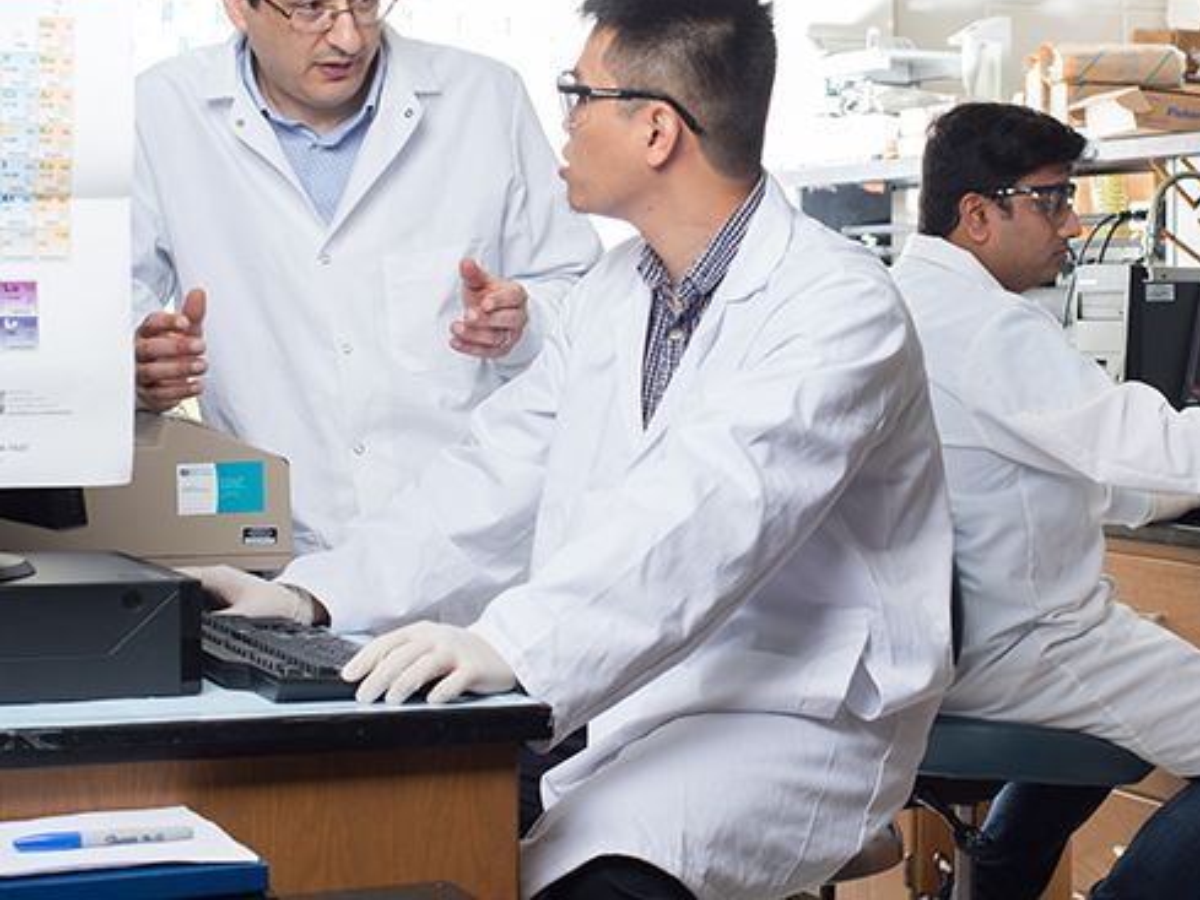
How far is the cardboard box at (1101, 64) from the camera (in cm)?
483.2
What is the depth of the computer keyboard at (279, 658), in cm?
164.7
